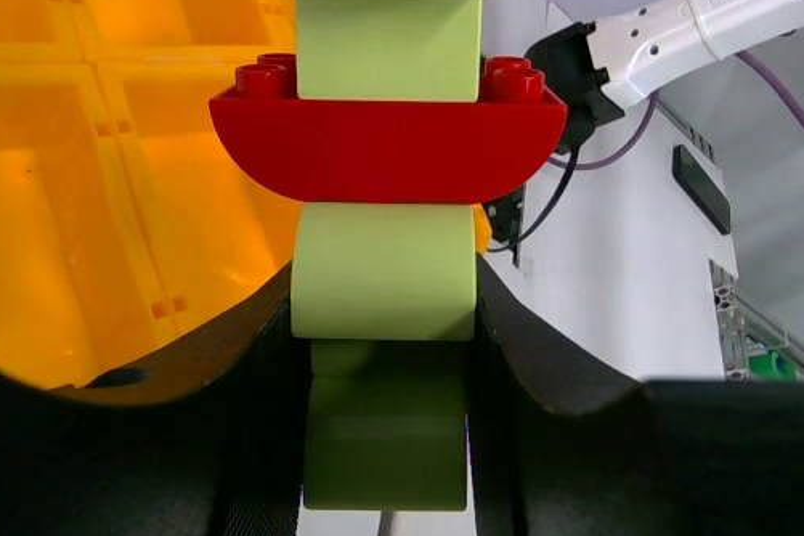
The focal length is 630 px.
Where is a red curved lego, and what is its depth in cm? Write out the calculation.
Location: (307, 150)
Edge pixels: (215, 129), (560, 131)
Apparent span = √((560 - 215)² + (131 - 129)²) = 345 px
True span ≈ 6.0 cm
Depth = focal length · true span / apparent span = 630 · 6.0 / 345 = 11.0 cm
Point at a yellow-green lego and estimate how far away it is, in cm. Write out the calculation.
Location: (384, 272)
Edge pixels: (293, 270), (474, 274)
Apparent span = √((474 - 293)² + (274 - 270)²) = 181 px
True span ≈ 3.2 cm
Depth = focal length · true span / apparent span = 630 · 3.2 / 181 = 11.1 cm
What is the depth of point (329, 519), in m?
0.376
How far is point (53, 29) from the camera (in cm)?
29.0
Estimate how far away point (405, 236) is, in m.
0.112
